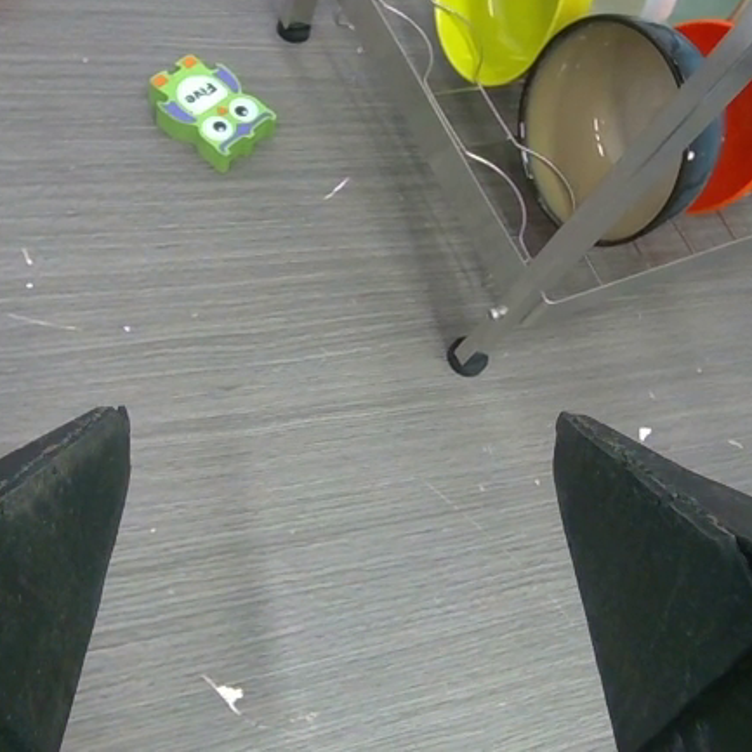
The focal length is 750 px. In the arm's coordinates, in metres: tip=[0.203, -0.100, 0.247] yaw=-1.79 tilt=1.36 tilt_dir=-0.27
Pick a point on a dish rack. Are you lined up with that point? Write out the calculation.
Dish rack: at (534, 278)
Spot straight below the gripper: (216, 603)
Error right in the picture ~ 0.126 m
Error up in the picture ~ 0.137 m
Picture right, in the arm's axes = (cos(yaw), sin(yaw)) = (cos(-1.79), sin(-1.79)) = (-0.217, -0.976)
Picture up, in the arm's axes = (-sin(yaw), cos(yaw)) = (0.976, -0.217)
Move = error right * picture right + error up * picture up = 0.126 * (-0.217, -0.976) + 0.137 * (0.976, -0.217) = (0.106, -0.153) m
New position = tip + move = (0.203, -0.100) + (0.106, -0.153) = (0.309, -0.253) m
Distance to move = sqrt(0.106**2 + (-0.153)**2) = 0.186 m
Lined up (within 0.02 m)? 0.186 >= 0.02, so no
